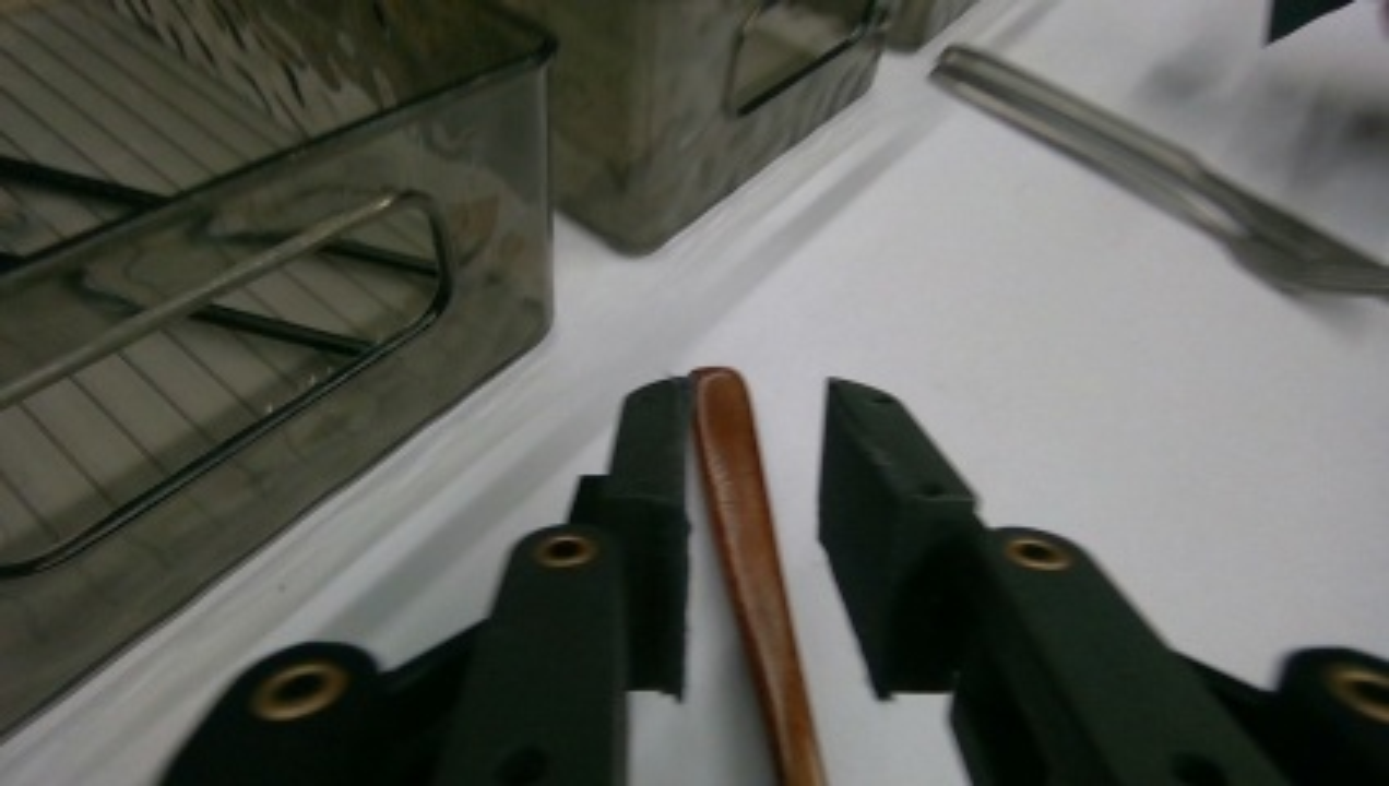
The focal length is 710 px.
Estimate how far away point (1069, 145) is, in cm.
27.6
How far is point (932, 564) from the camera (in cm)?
7.7
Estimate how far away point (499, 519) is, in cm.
15.9
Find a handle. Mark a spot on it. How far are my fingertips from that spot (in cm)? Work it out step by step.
Where the fingertips would meet: at (755, 440), depth: about 11.4 cm
Handle: at (755, 574), depth: about 15.0 cm
Ahead = object depth - fingertip depth = 15.0 - 11.4 = 3.6 cm
Right of the fingertips: about 0.3 cm
Down from the fingertips: about 3.1 cm
Total distance = sqrt(ahead^2 + right^2 + down^2) = sqrt(3.6^2 + 0.3^2 + 3.1^2) = 4.8 cm
